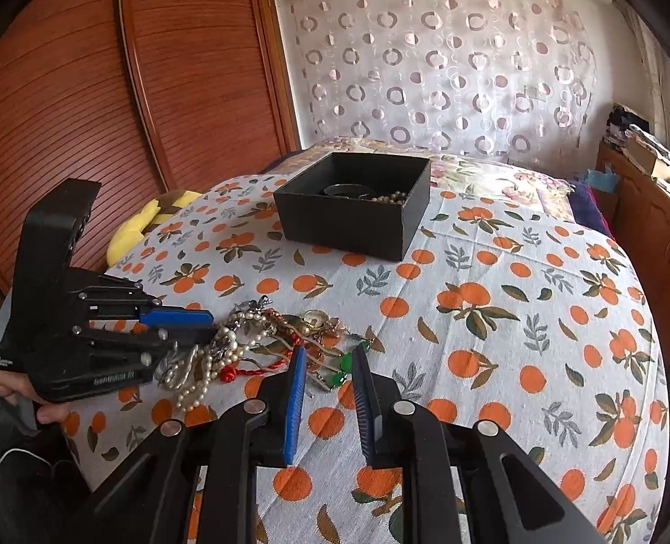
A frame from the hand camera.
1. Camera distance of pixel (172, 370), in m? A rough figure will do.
0.17 m
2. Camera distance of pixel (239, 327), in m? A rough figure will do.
0.20 m
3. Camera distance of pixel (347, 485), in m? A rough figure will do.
0.11 m
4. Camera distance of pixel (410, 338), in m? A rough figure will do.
0.18 m
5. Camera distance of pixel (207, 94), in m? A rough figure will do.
0.85 m
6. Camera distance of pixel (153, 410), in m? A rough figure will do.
0.15 m
